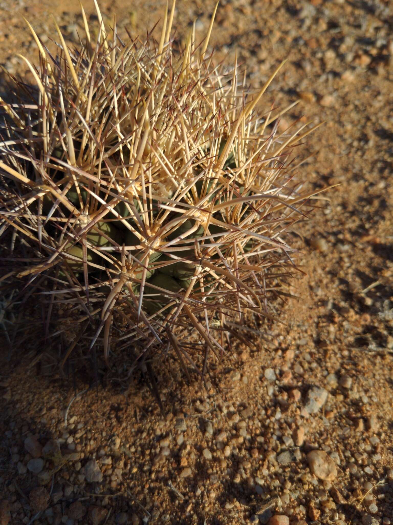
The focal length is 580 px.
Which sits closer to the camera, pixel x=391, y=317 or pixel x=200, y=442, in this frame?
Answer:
pixel x=200, y=442
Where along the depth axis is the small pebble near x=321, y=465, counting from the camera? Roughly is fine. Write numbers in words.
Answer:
ten inches
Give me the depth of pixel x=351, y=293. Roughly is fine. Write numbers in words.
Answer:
thirteen inches
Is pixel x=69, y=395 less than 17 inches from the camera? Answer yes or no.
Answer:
yes
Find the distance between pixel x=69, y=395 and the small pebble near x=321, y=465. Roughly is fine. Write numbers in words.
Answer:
five inches
